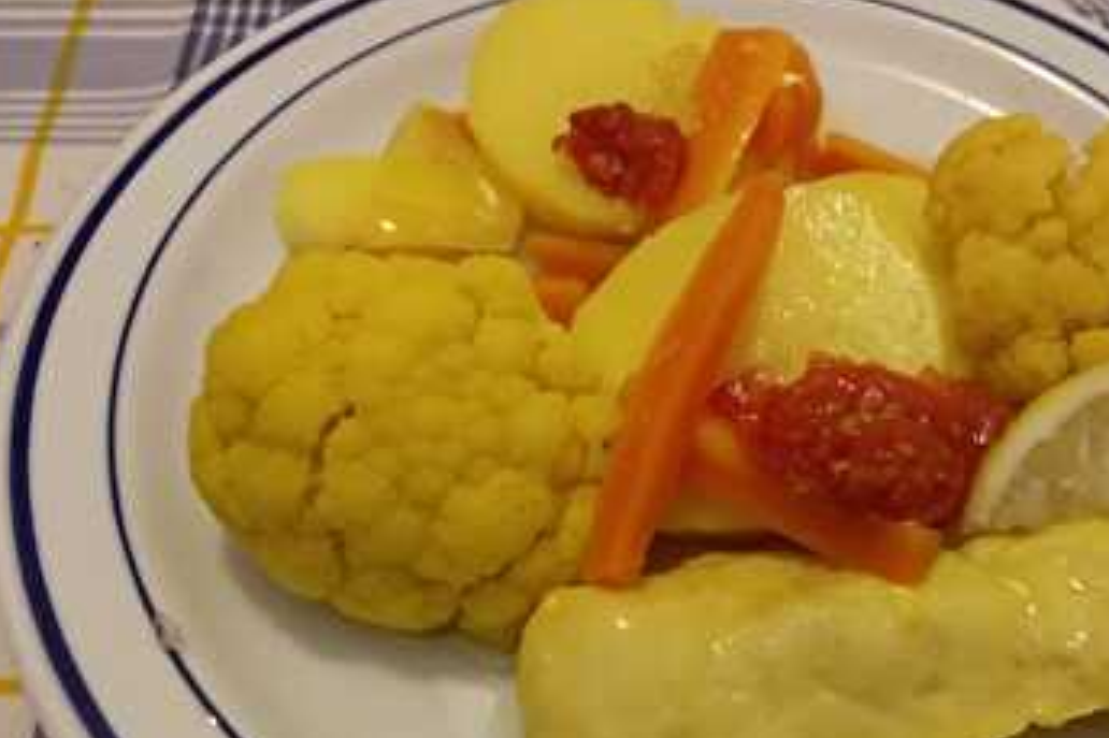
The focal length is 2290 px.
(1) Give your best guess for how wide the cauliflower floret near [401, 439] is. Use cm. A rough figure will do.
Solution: 7 cm
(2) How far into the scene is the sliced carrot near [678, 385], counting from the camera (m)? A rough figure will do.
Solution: 0.40 m
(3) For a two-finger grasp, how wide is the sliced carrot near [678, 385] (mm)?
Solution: 12 mm
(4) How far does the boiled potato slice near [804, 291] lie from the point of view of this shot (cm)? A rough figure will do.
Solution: 43 cm
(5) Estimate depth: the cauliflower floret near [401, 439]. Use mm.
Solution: 394 mm
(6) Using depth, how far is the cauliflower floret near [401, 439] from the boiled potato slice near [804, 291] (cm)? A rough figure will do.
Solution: 8 cm
